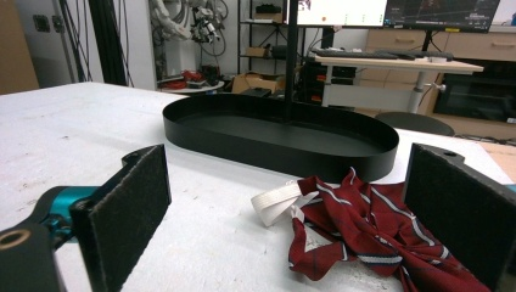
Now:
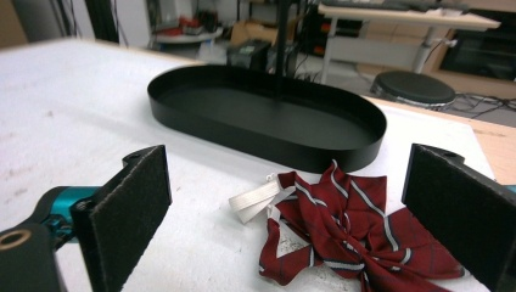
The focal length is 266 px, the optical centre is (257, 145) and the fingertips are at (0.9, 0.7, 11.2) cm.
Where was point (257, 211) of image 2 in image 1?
[281, 211]
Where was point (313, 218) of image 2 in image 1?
[340, 215]
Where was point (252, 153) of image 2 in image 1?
[268, 168]
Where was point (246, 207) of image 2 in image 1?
[269, 206]
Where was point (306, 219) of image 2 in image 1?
[333, 216]
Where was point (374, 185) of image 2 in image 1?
[395, 191]
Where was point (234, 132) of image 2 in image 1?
[250, 145]
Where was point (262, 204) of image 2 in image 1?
[286, 204]
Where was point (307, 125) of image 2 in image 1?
[318, 144]
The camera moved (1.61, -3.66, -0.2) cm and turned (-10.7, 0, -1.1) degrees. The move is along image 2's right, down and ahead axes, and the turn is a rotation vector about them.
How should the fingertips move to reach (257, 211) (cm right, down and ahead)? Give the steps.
Same point in image 1: (281, 211)
Lens distortion: small
Without the rotation = (281, 211) rotated by (10.7, 0, 1.1) degrees = (280, 160)
Shift in y = 160 - 211 = -51 px
Pixels from centre = 160 - 145 = 15 px
Depth = (focal length × move down - pixels from centre × move ahead) / shift = (266 × (-3.66) - 15 × (-0.2)) / (-51) = (-973.56 - (-3)) / (-51) = -970.56 / (-51) = 19.0 cm
Right of the camera = (x - centre x) × depth / focal length = (257 - 257) × 19.0 / 266 = 0.0 cm
Down from the camera = (y - centre y) × depth / focal length = (211 - 145) × 19.0 / 266 = 4.7 cm
Offset = (right, down, depth) - fingertips = (0.0, 4.7, 19.0) - (0.9, 0.7, 11.2) = (-0.9, 4.0, 7.8) cm
Between the fingers? no
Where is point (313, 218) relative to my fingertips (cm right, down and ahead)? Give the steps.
Same point in image 1: (340, 215)
Lens distortion: small
Without the rotation = (340, 215) rotated by (10.7, 0, 1.1) degrees = (337, 165)
Shift in y = 165 - 218 = -53 px
Pixels from centre = 165 - 145 = 20 px
Depth = (focal length × move down - pixels from centre × move ahead) / shift = (266 × (-3.66) - 20 × (-0.2)) / (-53) = (-973.56 - (-4)) / (-53) = -969.56 / (-53) = 18.3 cm
Right of the camera = (x - centre x) × depth / focal length = (313 - 257) × 18.3 / 266 = 3.9 cm
Down from the camera = (y - centre y) × depth / focal length = (218 - 145) × 18.3 / 266 = 5.0 cm
Offset = (right, down, depth) - fingertips = (3.9, 5.0, 18.3) - (0.9, 0.7, 11.2) = (3.0, 4.3, 7.1) cm
Between the fingers? no
